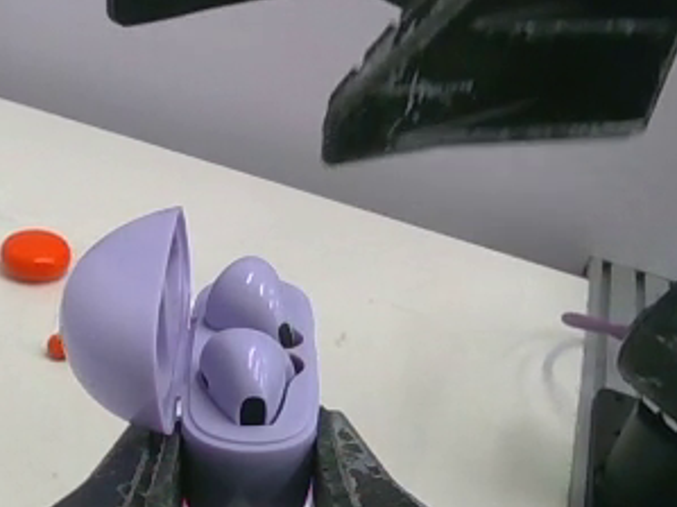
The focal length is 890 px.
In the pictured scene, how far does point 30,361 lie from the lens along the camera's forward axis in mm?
534

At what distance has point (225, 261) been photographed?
26.82 inches

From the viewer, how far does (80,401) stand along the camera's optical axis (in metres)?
0.514

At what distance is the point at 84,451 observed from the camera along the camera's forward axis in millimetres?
479

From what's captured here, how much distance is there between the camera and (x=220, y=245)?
0.699 metres

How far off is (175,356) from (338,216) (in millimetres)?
656

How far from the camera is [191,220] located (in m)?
0.725

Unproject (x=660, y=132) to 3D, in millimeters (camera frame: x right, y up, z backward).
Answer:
(261, 97, -764)

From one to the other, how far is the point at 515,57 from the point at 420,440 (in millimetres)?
397

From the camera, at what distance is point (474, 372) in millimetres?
627

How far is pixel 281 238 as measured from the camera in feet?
2.395

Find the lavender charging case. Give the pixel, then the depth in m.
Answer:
(250, 494), 0.124 m

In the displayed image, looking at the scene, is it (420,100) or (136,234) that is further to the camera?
(420,100)

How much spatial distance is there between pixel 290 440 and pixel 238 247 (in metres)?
0.584

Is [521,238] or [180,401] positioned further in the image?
[521,238]

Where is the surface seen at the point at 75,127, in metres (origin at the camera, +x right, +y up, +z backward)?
(-0.248, 0.118, -0.827)

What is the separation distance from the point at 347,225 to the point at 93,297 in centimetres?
65.1

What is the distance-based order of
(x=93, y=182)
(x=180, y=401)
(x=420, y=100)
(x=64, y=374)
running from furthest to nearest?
(x=93, y=182) > (x=64, y=374) > (x=420, y=100) > (x=180, y=401)
